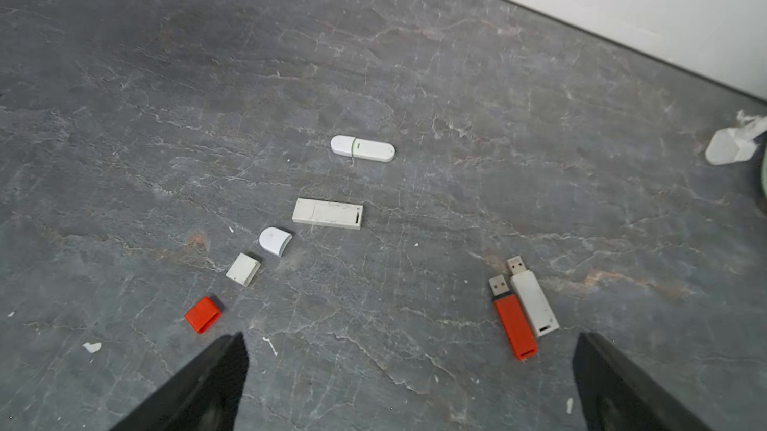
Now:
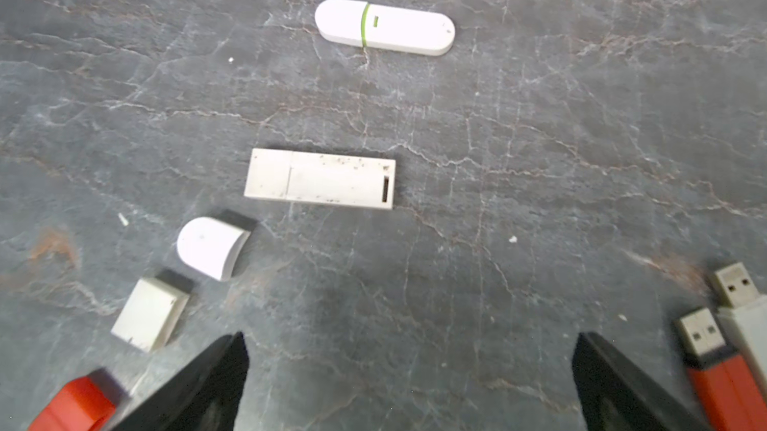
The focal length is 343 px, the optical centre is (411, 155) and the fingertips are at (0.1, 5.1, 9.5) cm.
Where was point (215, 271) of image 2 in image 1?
[276, 251]
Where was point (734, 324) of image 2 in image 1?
[513, 282]
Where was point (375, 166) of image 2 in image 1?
[353, 208]
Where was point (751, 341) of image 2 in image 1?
[519, 289]
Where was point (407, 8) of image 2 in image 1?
[374, 140]
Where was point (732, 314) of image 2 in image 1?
[513, 278]
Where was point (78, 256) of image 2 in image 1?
[208, 245]
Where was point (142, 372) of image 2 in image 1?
[235, 298]
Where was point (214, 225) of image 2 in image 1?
[277, 230]
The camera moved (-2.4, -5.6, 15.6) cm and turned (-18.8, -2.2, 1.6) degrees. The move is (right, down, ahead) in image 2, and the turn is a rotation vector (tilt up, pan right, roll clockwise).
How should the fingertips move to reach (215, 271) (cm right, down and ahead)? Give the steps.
Same point in image 1: (276, 251)
Lens distortion: small
Without the rotation = (276, 251) rotated by (18.8, 2.2, -1.6) degrees = (297, 139)
Parallax in y = 139 - 271 = -132 px
Pixels from centre = 139 - 155 = -16 px
Depth = (focal length · move down - pixels from centre · move ahead) / parallax = (343 · (-5.6) - (-16) · 15.6) / (-132) = (-1920.8 - (-249.6)) / (-132) = -1671.2 / (-132) = 12.7 cm
Right of the camera ≈ -7.3 cm
Down from the camera ≈ 4.0 cm
From the fingertips = (right, down, depth) - fingertips = (-7.3, 4.0, 12.7) - (0.1, 5.1, 9.5) = (-7.4, -1.1, 3.2) cm
Is that point where the fingertips would close? no
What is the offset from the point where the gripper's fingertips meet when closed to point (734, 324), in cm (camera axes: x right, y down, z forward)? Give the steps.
Same point in image 1: (513, 282)
Lens distortion: small
Without the rotation = (513, 282) rotated by (18.8, 2.2, -1.6) degrees = (523, 162)
Parallax in x = 523 - 734 = -211 px
Pixels from centre = 523 - 411 = 112 px
Depth = (focal length · move right - pixels from centre · move ahead) / parallax = (343 · (-2.4) - 112 · 15.6) / (-211) = (-823.2 - 1747.2) / (-211) = -2570.4 / (-211) = 12.2 cm
Right of the camera ≈ 11.5 cm
Down from the camera ≈ 5.7 cm
From the fingertips = (right, down, depth) - fingertips = (11.5, 5.7, 12.2) - (0.1, 5.1, 9.5) = (11.4, 0.6, 2.7) cm
Is that point where the fingertips would close? no
